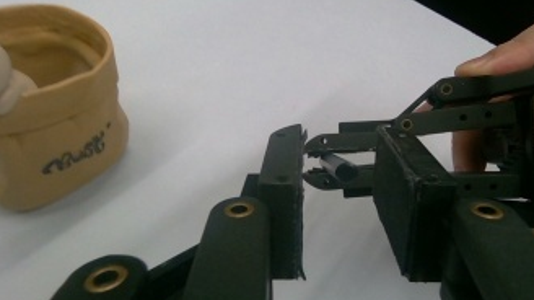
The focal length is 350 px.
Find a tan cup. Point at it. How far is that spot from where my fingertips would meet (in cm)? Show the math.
Where the fingertips would meet: at (335, 157), depth ≈ 11.2 cm
Tan cup: at (36, 150), depth ≈ 16.2 cm
Forward = object depth - fingertip depth = 16.2 - 11.2 = 5.0 cm
Right of the fingertips ≈ -13.4 cm
Down from the fingertips ≈ -0.2 cm
Straight-line distance = √(forward² + right² + down²) = √(5.0² + (-13.4)² + (-0.2)²) = 14.3 cm
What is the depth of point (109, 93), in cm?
18.2
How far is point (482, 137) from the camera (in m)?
0.17
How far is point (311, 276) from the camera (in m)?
0.21
